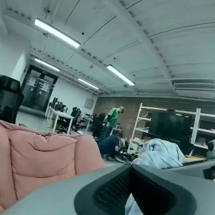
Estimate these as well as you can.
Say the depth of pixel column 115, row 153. 2.49m.
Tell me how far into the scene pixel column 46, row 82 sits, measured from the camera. 5.07m.
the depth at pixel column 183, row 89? 2.63m.
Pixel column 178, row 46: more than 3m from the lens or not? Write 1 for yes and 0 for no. 0
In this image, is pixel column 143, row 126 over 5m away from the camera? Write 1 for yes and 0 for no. 0
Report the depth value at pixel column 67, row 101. 5.06m.
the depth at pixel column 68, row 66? 4.67m.
